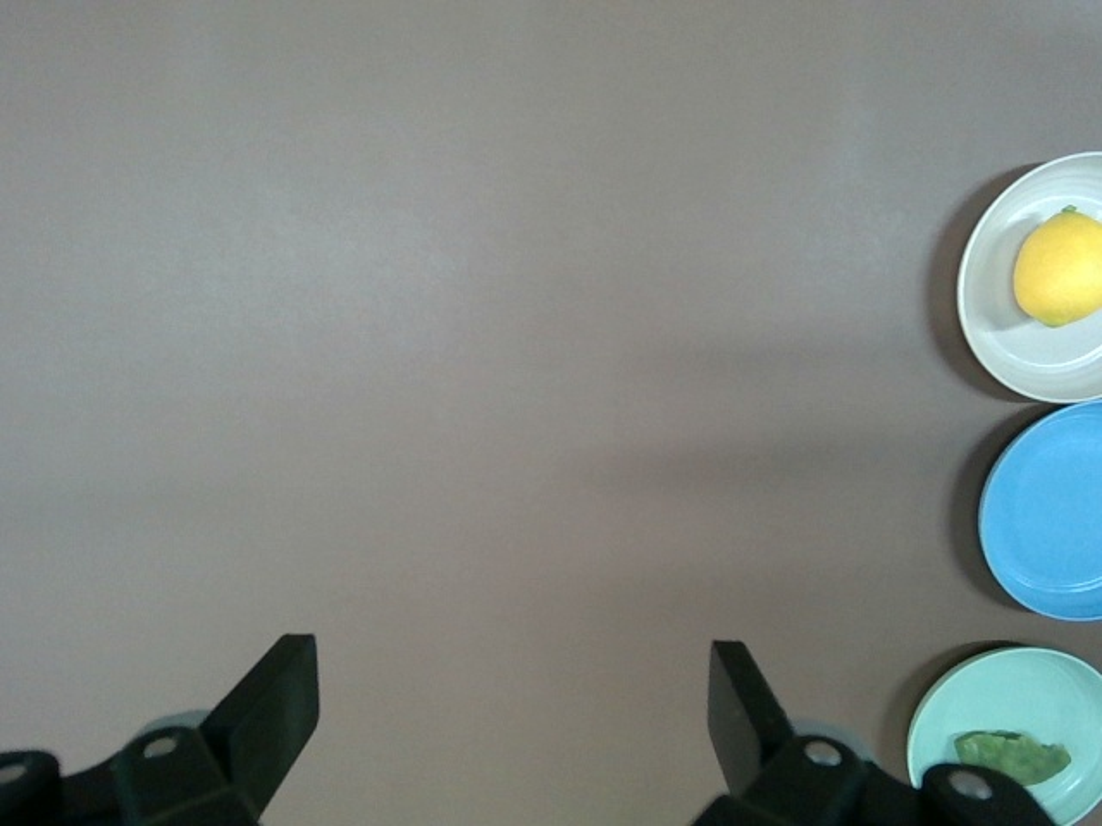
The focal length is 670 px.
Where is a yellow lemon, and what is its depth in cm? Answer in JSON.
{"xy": [1058, 267], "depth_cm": 49.6}
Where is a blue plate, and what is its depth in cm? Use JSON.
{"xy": [1042, 491], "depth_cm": 57.8}
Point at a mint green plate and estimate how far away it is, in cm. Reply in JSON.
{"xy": [1039, 692], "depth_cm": 60.9}
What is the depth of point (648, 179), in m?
0.54
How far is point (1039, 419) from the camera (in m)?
0.57
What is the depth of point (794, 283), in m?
0.55
